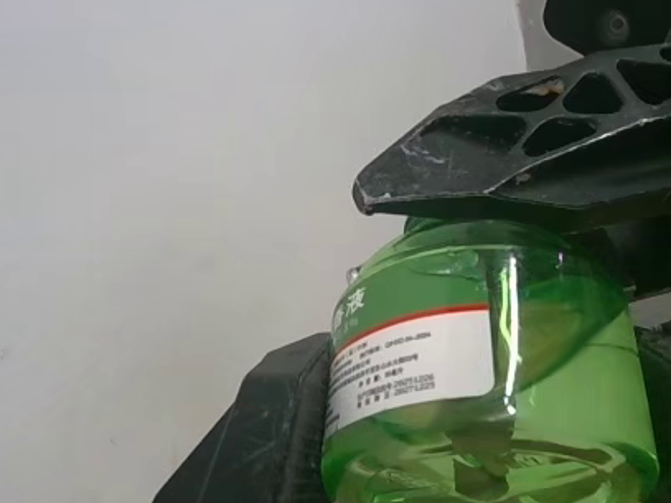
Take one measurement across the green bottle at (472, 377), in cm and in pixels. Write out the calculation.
True size ≈ 3.8 cm
Edges: (330, 377), (640, 377)
Size in pixels = 640 - 330 = 310 px
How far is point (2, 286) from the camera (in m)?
0.216
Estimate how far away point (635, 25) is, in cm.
14.6
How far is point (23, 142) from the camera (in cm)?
22.4
